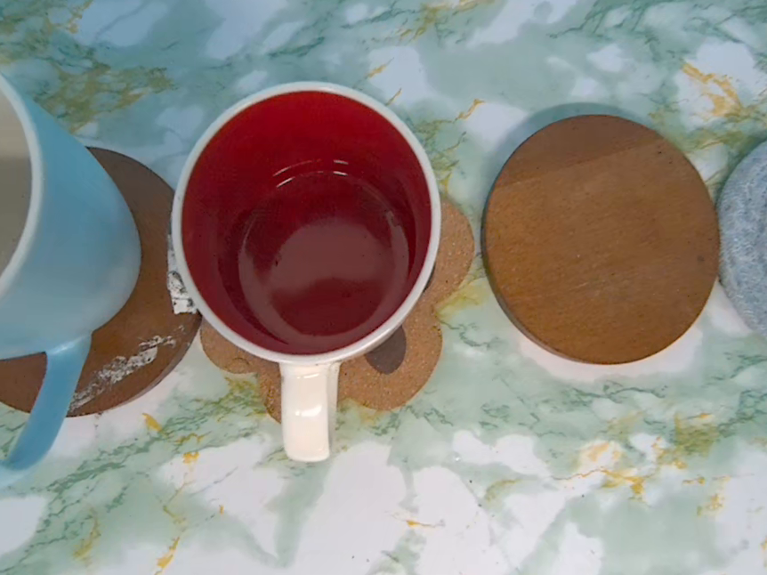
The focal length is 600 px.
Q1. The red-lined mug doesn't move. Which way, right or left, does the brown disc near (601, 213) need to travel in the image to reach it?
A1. left

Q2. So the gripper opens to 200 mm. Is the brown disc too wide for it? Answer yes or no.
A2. no

